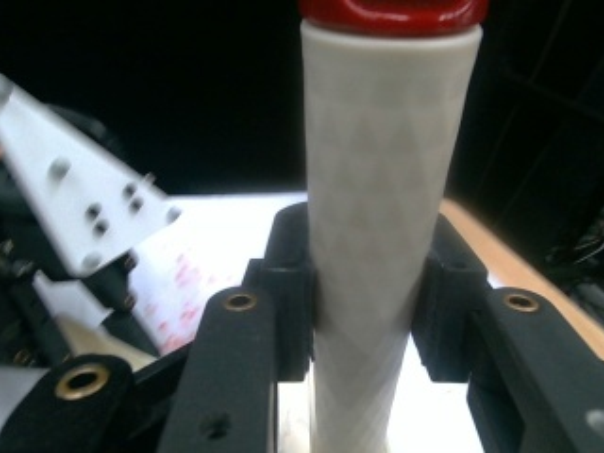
does the brush handle at (382, 218) exceed 0.028 meters in distance from the camera
Yes or no? -> yes
What's the additional depth of the point at (461, 176) compared with the point at (542, 19) (meters)? -> Approximately 0.298 meters.
How much distance separates the camera from the point at (572, 278) (meters)? -> Somewhere near 1.635 meters.
Which is the more faraway one, the point at (521, 119) or the point at (48, 335)? -> The point at (521, 119) lies farther out.
Give me the range from the camera to the point at (385, 355). In meters, please. -> Its depth is about 0.090 meters.
The point at (499, 34) is how far from the camera (meters)? -> Close to 1.181 meters.
Taking depth into account, what's the distance between the brush handle at (382, 218) and the point at (385, 355) (meters)? -> Best guess: 0.037 meters.
If I drew a straight line from the point at (572, 278) to the point at (499, 34), how long would it be (meters)? -> Straight line: 1.055 meters.
